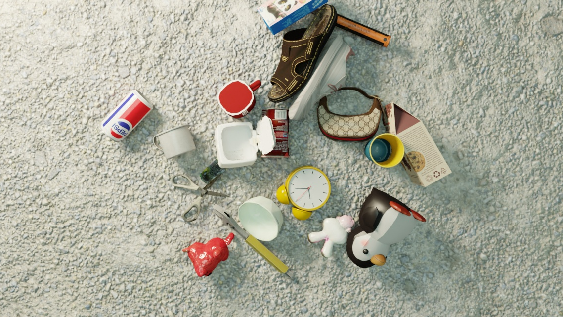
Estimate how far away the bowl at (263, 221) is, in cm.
112.7
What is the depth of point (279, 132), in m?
1.10
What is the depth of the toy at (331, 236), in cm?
113.6
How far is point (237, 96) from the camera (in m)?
1.09
